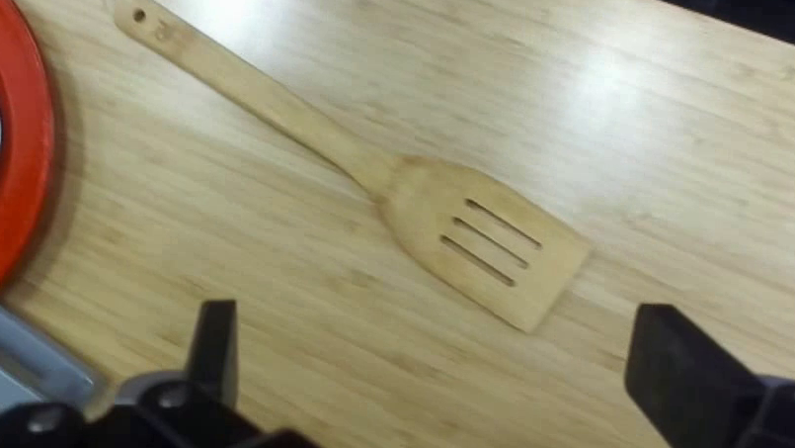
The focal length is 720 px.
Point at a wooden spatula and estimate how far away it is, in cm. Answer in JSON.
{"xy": [482, 237], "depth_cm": 39.3}
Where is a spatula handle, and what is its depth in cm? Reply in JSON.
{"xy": [148, 22], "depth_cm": 43.1}
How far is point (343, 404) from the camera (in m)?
0.411
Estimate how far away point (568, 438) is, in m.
0.389
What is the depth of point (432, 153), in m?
0.402
